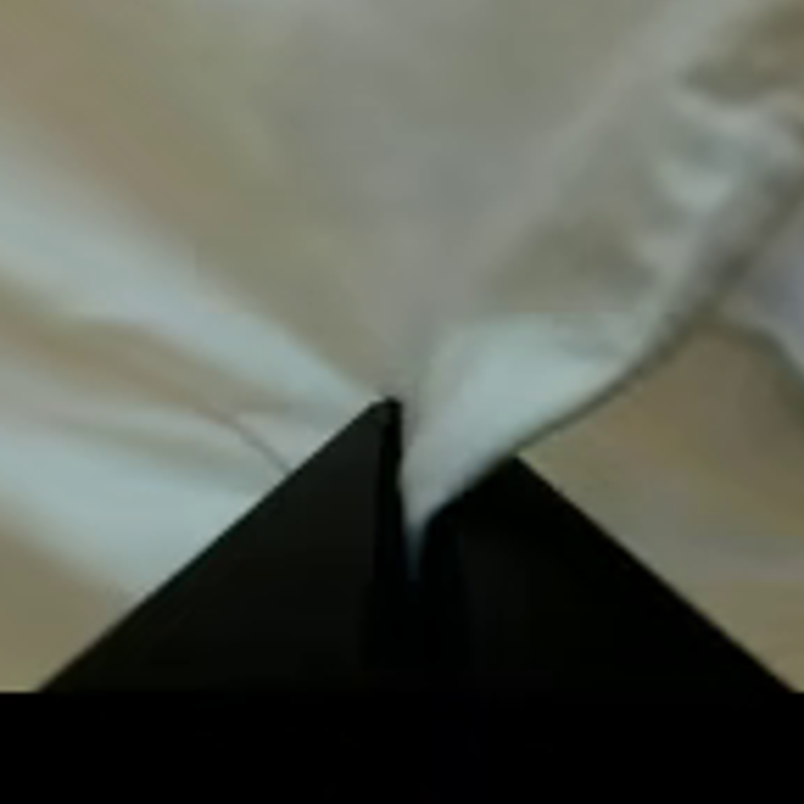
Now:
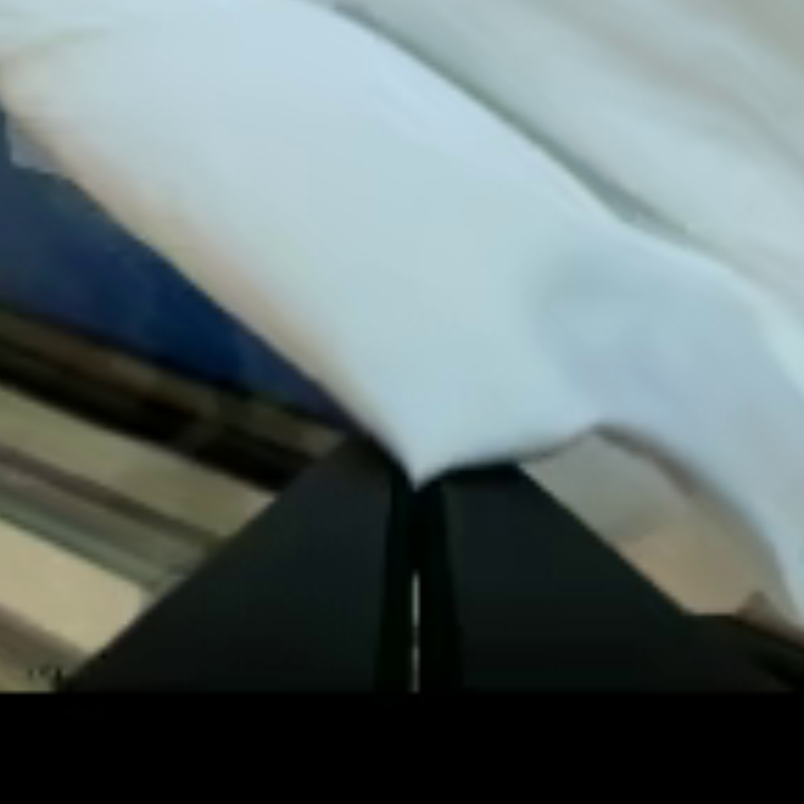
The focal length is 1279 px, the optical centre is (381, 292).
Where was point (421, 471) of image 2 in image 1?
moved
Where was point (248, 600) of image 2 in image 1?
on the gripper
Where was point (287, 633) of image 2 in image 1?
on the gripper
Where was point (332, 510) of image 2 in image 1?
on the gripper
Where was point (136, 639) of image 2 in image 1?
on the gripper
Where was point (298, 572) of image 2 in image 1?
on the gripper
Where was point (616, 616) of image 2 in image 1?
on the gripper
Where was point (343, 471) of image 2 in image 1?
on the gripper
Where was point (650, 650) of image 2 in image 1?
on the gripper
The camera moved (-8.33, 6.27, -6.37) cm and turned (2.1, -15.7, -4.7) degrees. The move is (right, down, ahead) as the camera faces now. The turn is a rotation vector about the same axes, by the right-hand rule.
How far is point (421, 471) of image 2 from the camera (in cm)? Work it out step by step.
Same point in image 1: it moved, so can't triangulate
Depth by eye ≈ 14.7 cm
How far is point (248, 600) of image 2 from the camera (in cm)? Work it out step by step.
Same point in image 1: it moves with the camera, so can't triangulate
Depth by eye ≈ 11.2 cm
